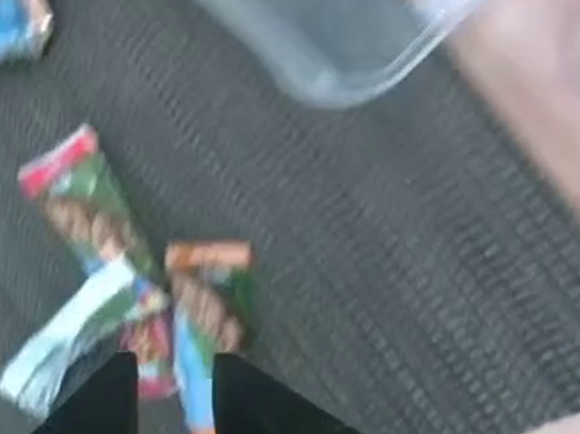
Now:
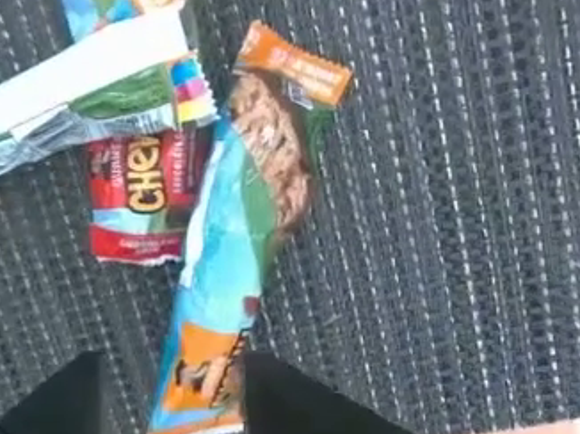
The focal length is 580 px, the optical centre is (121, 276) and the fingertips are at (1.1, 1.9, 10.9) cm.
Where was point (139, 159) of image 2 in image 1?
[139, 335]
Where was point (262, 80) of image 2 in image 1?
[187, 274]
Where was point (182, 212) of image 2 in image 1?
[169, 360]
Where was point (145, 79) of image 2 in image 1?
[119, 295]
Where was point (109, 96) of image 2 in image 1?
[107, 308]
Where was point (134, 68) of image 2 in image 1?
[113, 291]
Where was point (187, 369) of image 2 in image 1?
out of view
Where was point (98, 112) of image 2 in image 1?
[105, 318]
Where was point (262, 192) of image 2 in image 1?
[207, 339]
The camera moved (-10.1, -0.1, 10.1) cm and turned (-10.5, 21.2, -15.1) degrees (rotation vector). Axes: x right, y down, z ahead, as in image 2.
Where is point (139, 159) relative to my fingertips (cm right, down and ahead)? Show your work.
Same point in image 1: (139, 335)
Lens distortion: small
Corrected for the turn = (139, 335) rotated by (10.5, -21.2, 15.1) degrees = (-84, 202)
Parallax in x = -84 - 139 = -223 px
Pixels from centre = -84 - 121 = -205 px
Depth = (focal length × move right - pixels from centre × move ahead) / parallax = (580 × (-10.1) - (-205) × 10.1) / (-223) = (-5858 - (-2070.5)) / (-223) = -3787.5 / (-223) = 17.0 cm
Right of the camera = (x - centre x) × depth / focal length = (139 - 121) × 17.0 / 580 = 0.5 cm
Down from the camera = (y - centre y) × depth / focal length = (159 - 276) × 17.0 / 580 = -3.4 cm
From the fingertips = (right, down, depth) - fingertips = (0.5, -3.4, 17.0) - (1.1, 1.9, 10.9) = (-0.6, -5.3, 6.1) cm
Would closing now pinch that exact spot? no
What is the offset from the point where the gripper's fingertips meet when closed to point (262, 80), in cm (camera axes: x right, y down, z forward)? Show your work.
Same point in image 1: (187, 274)
Lens distortion: small
Corrected for the turn = (187, 274) rotated by (10.5, -21.2, 15.1) degrees = (-17, 154)
Parallax in x = -17 - 262 = -279 px
Pixels from centre = -17 - 121 = -138 px
Depth = (focal length × move right - pixels from centre × move ahead) / parallax = (580 × (-10.1) - (-138) × 10.1) / (-279) = (-5858 - (-1393.8)) / (-279) = -4464.2 / (-279) = 16.0 cm
Right of the camera = (x - centre x) × depth / focal length = (262 - 121) × 16.0 / 580 = 3.9 cm
Down from the camera = (y - centre y) × depth / focal length = (80 - 276) × 16.0 / 580 = -5.4 cm
From the fingertips = (right, down, depth) - fingertips = (3.9, -5.4, 16.0) - (1.1, 1.9, 10.9) = (2.8, -7.3, 5.1) cm
Would closing now pinch that exact spot? no
